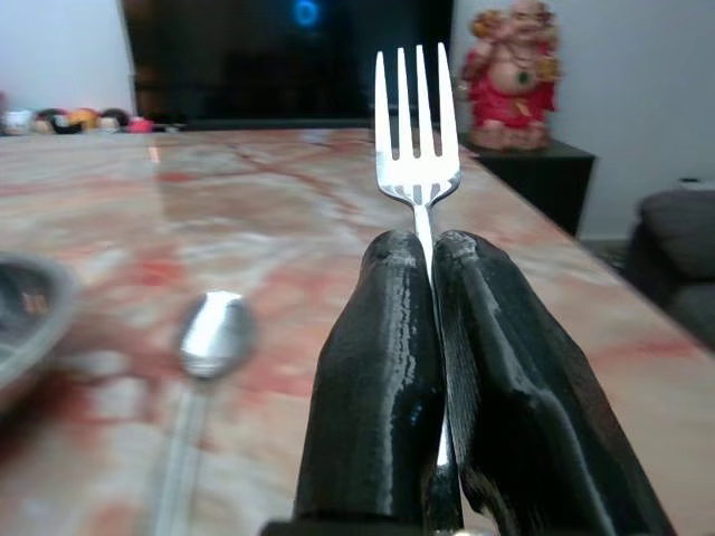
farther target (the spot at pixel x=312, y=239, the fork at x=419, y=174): The spot at pixel x=312, y=239.
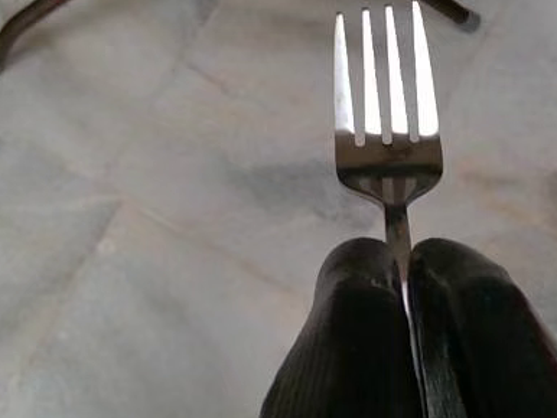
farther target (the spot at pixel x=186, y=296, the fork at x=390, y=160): The spot at pixel x=186, y=296.
